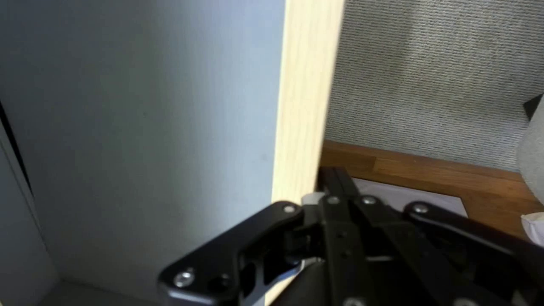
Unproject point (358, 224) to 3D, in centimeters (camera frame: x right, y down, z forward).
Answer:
(3.2, 2.7, 11.9)

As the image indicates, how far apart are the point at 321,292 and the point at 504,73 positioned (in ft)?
3.165

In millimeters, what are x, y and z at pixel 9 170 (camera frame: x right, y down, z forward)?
(-374, 23, 442)

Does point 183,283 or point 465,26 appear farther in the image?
point 465,26

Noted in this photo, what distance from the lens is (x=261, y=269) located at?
11.1 centimetres

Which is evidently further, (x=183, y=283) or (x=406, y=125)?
(x=406, y=125)

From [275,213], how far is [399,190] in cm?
102.4

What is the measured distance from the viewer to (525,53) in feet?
2.539

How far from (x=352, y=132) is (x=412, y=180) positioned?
10.91 inches

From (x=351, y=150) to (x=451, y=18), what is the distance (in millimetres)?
452

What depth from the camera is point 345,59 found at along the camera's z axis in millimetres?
861

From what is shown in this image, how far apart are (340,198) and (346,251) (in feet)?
0.142

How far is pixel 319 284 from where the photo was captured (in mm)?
85

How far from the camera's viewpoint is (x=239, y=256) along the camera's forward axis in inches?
3.71

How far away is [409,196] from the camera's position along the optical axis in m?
1.030

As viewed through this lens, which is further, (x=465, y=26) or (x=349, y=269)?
(x=465, y=26)

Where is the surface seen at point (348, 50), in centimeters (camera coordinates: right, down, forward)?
(20.2, -28.3, 84.7)

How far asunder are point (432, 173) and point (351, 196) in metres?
1.014

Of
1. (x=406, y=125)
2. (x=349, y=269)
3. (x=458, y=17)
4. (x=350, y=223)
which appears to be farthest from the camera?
(x=406, y=125)

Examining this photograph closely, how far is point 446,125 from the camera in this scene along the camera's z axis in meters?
0.917

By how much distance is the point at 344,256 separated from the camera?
0.087 meters

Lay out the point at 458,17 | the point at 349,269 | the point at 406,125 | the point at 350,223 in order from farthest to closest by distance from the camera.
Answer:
1. the point at 406,125
2. the point at 458,17
3. the point at 350,223
4. the point at 349,269

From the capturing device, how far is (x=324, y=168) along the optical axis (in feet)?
0.537
